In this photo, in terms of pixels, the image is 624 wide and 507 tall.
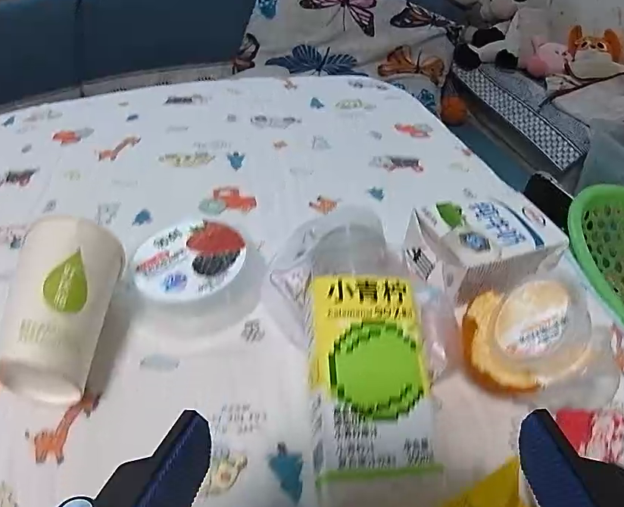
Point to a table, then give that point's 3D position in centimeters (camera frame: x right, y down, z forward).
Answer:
(227, 135), at (-8.5, -11.9, 45.1)

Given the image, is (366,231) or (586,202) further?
(586,202)

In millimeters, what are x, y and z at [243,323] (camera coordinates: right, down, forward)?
(-42, 42, 277)

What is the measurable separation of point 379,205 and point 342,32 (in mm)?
921

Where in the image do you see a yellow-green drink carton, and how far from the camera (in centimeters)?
(371,377), 19.6 centimeters

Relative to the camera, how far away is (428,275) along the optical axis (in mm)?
314

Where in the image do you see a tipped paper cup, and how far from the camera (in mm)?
(57, 309), 202 mm

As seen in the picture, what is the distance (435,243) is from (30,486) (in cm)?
28.1

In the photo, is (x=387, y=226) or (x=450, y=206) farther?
(x=387, y=226)

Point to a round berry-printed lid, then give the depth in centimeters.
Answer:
[201, 259], 28.2 centimeters

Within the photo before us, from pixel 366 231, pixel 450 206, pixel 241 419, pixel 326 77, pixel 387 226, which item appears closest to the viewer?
pixel 241 419

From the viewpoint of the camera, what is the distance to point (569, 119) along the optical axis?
0.981m

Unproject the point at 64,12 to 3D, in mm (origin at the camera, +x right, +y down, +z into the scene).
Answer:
(-669, -648, 993)

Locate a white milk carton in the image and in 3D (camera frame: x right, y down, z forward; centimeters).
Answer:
[485, 248], at (11.1, -0.4, 28.7)

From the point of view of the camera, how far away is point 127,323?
267 millimetres

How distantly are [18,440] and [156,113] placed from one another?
37.7 cm

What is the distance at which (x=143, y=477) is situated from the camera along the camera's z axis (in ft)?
0.271

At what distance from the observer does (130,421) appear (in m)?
0.220

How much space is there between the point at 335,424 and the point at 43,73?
1282 mm

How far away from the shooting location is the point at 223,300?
0.879 feet

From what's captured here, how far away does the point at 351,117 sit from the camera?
51.2cm

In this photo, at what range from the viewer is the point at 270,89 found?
551 mm
